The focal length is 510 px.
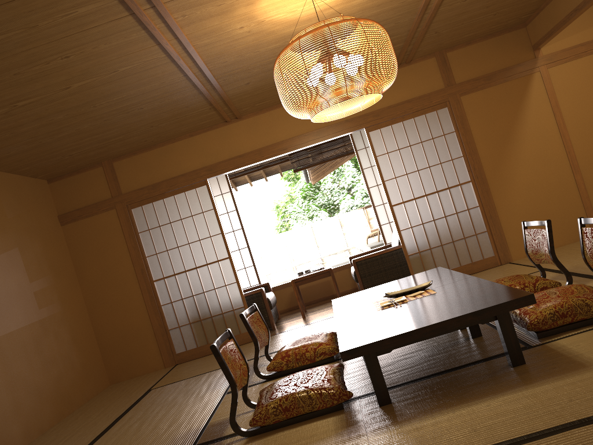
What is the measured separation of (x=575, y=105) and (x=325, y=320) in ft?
12.0

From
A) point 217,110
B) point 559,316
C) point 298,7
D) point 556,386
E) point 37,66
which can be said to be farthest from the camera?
point 217,110

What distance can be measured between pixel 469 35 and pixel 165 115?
3.33 metres

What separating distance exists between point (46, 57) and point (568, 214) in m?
5.31

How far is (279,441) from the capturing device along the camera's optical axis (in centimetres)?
263

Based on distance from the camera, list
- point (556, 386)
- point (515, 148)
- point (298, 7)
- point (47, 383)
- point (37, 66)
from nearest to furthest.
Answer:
point (556, 386), point (37, 66), point (298, 7), point (47, 383), point (515, 148)

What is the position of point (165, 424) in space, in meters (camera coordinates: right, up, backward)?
(-0.92, -1.34, -3.60)

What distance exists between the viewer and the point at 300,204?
19.3 meters

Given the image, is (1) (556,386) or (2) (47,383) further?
(2) (47,383)

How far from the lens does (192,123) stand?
5550 millimetres

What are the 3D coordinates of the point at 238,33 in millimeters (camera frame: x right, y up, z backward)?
(-416, 1435, -3706)

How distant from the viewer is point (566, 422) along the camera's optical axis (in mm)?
1920

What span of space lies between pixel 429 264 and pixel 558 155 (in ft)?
10.5

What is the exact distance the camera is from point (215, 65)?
4163 mm

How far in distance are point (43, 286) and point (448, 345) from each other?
13.3ft

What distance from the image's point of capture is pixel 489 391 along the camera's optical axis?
2.43 m

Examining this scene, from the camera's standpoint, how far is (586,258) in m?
3.29

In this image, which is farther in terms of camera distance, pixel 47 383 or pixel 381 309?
pixel 47 383

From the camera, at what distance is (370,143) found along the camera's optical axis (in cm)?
584

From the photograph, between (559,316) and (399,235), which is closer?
(559,316)

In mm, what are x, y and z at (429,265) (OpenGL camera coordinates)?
(2261, -549, -8734)

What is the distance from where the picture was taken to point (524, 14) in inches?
213

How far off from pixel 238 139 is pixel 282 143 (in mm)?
512
